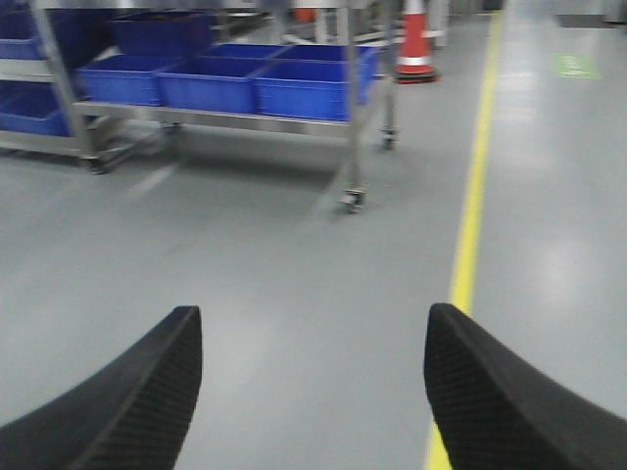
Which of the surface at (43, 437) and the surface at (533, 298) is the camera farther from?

the surface at (533, 298)

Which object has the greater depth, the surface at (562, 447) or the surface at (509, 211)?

the surface at (509, 211)

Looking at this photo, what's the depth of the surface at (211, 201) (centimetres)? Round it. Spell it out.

two hundred twenty-seven centimetres

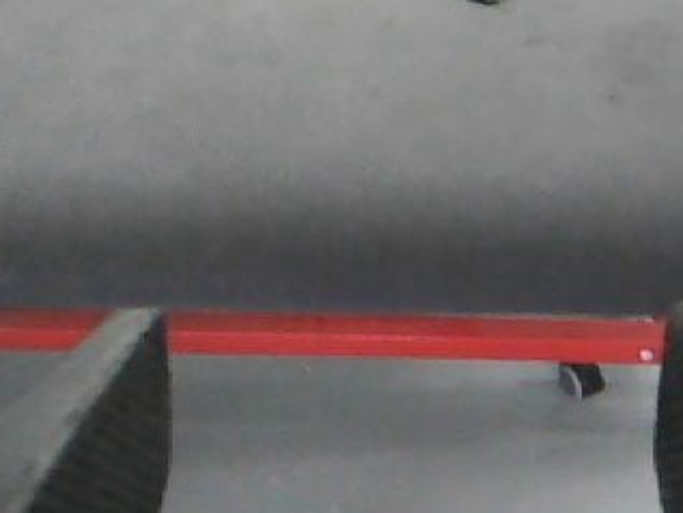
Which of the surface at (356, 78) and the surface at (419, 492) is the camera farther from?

the surface at (419, 492)

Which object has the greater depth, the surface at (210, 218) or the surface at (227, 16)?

the surface at (227, 16)

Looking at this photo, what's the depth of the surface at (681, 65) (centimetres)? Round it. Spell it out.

sixty-two centimetres

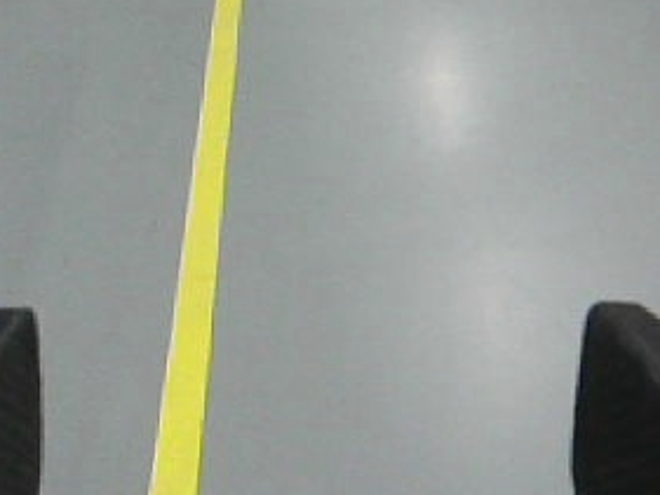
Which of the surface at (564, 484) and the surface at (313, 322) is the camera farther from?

the surface at (313, 322)

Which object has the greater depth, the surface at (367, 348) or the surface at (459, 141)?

the surface at (459, 141)

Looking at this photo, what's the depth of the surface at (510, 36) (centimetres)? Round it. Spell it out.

two hundred twenty-five centimetres

